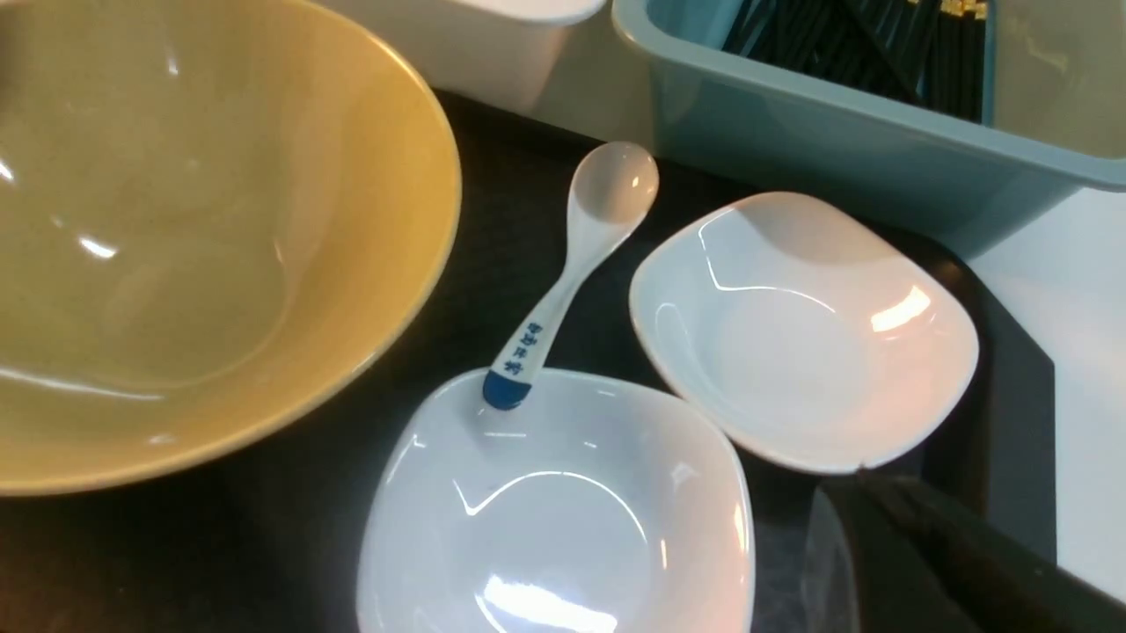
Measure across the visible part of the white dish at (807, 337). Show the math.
True size ≈ 13.0 cm
Edges: (681, 231), (925, 437)
Size in the image = √((925 − 681)² + (437 − 231)²) = 319 px
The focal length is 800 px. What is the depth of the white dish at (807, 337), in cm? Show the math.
Depth = focal length × true size / size in the image = 800 × 13.0 / 319 = 32.6 cm
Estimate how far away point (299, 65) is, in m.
0.333
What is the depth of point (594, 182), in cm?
39.1
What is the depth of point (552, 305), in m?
0.330
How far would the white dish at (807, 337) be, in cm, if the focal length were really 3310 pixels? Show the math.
Depth = focal length × true size / size in the image = 3310 × 13.0 / 319 = 134.9 cm
